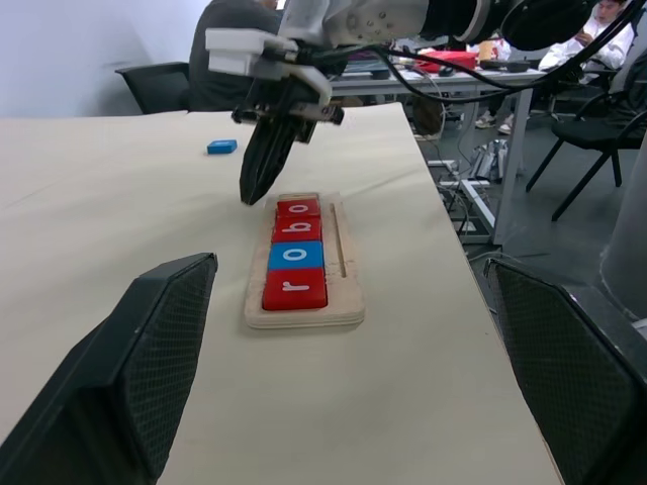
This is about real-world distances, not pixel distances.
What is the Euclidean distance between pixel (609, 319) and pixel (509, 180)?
147.1cm
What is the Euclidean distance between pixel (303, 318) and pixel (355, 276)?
4.1cm
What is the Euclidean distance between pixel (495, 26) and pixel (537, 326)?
29.7cm
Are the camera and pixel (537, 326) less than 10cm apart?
yes
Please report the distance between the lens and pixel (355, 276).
21.1cm
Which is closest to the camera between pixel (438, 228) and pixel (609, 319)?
pixel (609, 319)
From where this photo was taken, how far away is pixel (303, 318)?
18.4cm
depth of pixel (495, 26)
29.5cm
